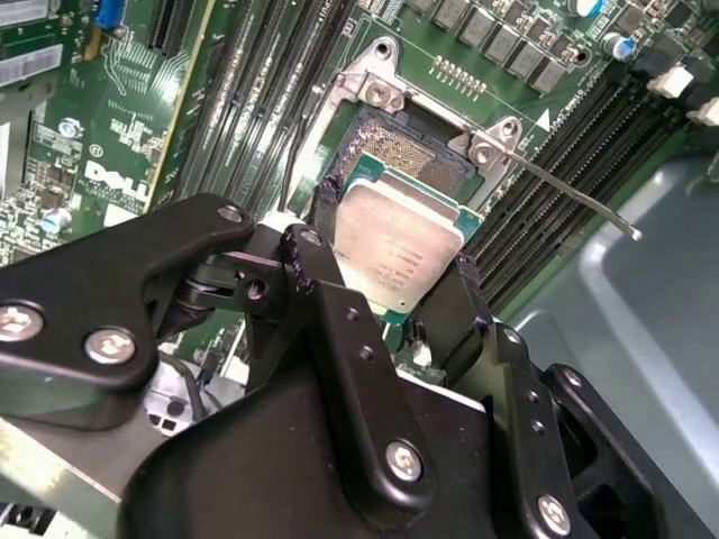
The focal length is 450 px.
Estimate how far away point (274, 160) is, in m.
0.177
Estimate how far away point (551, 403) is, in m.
0.097
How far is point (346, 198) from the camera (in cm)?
13.7
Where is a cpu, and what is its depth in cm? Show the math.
Pixel: (399, 236)
Edges: (337, 208), (443, 273)
Apparent span = sqrt((443 - 337)^2 + (273 - 208)^2) = 124 px
Physical span ≈ 4.2 cm
Distance from the camera = focal length * physical span / apparent span = 450 * 4.2 / 124 = 15.2 cm
